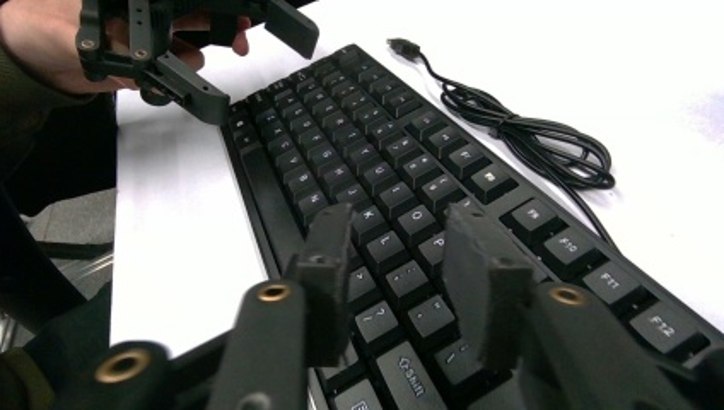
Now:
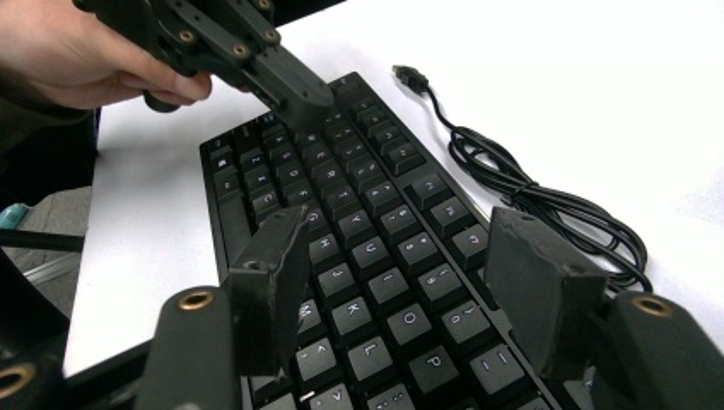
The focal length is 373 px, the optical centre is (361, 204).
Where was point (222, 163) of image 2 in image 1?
[240, 123]
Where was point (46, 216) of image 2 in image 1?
[46, 228]
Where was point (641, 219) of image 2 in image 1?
[607, 138]
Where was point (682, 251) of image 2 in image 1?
[640, 158]
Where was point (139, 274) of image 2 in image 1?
[171, 220]
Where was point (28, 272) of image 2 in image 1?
hidden
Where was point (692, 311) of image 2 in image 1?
[648, 199]
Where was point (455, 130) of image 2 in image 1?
[446, 82]
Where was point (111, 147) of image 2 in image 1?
[130, 122]
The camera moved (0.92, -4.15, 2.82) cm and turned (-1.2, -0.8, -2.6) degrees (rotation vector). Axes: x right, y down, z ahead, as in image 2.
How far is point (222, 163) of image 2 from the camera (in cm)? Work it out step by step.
Same point in image 1: (240, 123)
Lens distortion: small
Corrected for the turn = (240, 123) rotated by (1.2, 0.8, 2.6) degrees = (249, 110)
Parallax in y = 110 - 163 = -53 px
Pixels from centre = 110 - 204 = -94 px
Depth = (focal length × move down - pixels from centre × move ahead) / parallax = (373 × (-4.15) - (-94) × 2.82) / (-53) = (-1547.95 - (-265.08)) / (-53) = -1282.87 / (-53) = 24.2 cm
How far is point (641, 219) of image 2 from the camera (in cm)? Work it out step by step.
Same point in image 1: (607, 138)
Lens distortion: small
Corrected for the turn = (607, 138) rotated by (1.2, 0.8, 2.6) degrees = (618, 141)
Parallax in y = 141 - 219 = -78 px
Pixels from centre = 141 - 204 = -63 px
Depth = (focal length × move down - pixels from centre × move ahead) / parallax = (373 × (-4.15) - (-63) × 2.82) / (-78) = (-1547.95 - (-177.66)) / (-78) = -1370.29 / (-78) = 17.6 cm
